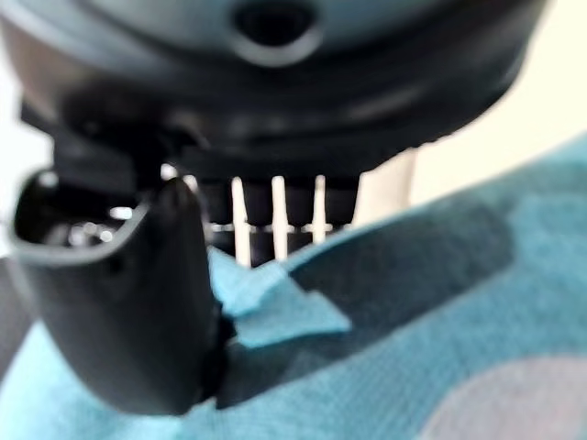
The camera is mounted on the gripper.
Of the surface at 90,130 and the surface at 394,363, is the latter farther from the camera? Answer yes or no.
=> yes
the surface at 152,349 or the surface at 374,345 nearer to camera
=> the surface at 152,349
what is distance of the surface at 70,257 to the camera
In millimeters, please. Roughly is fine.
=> 52 mm
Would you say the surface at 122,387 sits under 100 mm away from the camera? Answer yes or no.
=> yes
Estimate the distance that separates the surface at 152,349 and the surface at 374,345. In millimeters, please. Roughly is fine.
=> 67 mm
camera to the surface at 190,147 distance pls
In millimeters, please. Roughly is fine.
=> 66 mm
